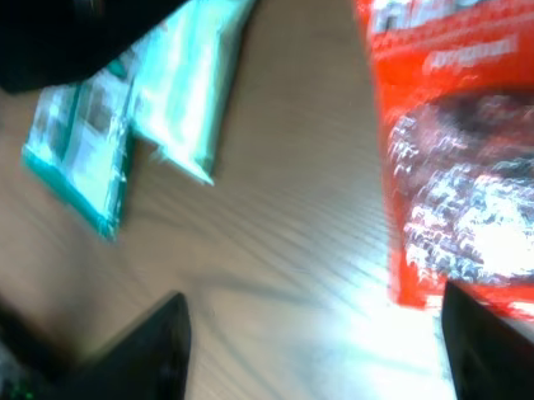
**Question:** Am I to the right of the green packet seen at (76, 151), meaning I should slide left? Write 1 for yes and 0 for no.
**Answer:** 1

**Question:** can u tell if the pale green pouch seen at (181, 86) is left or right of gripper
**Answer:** Left

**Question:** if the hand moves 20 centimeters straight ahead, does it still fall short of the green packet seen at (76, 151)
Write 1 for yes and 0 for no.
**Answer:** 1

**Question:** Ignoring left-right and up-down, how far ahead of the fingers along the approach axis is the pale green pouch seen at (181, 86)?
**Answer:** Approx. 7.0 inches

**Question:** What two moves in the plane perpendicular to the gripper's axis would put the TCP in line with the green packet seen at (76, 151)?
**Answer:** Left by 7.4 inches and down by 2.1 inches

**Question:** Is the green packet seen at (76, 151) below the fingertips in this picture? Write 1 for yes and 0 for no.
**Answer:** 0

